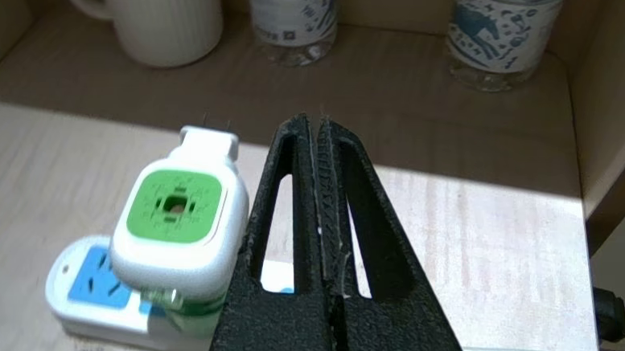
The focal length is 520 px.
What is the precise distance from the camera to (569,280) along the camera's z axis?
0.301 m

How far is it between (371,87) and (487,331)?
197mm

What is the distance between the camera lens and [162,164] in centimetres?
21.8

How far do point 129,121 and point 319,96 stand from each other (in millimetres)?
146

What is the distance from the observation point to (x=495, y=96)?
39.2 cm

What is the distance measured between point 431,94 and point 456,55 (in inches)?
1.31

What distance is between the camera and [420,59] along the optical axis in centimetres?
41.9

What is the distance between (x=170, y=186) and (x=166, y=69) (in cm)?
23.9

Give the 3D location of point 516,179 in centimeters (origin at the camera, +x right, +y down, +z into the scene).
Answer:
(12.9, 0.2, 34.4)

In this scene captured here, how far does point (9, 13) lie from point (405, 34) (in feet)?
1.119

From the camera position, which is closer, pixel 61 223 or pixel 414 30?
pixel 61 223

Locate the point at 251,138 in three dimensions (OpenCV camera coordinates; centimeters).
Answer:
(-4.4, -2.7, 37.1)

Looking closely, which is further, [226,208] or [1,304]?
[1,304]

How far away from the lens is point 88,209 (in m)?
0.338

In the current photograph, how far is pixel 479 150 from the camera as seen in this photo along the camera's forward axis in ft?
1.180

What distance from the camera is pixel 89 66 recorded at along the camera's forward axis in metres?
0.426

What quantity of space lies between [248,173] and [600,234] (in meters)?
0.221

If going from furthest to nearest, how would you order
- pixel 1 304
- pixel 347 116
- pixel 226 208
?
pixel 347 116 > pixel 1 304 > pixel 226 208

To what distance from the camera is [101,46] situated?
44.0cm

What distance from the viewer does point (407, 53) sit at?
0.425 m

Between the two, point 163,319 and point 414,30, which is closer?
point 163,319

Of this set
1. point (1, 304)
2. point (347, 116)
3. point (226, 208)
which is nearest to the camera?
point (226, 208)

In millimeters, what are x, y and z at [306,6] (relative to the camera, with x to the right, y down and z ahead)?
(-5, -122, 370)
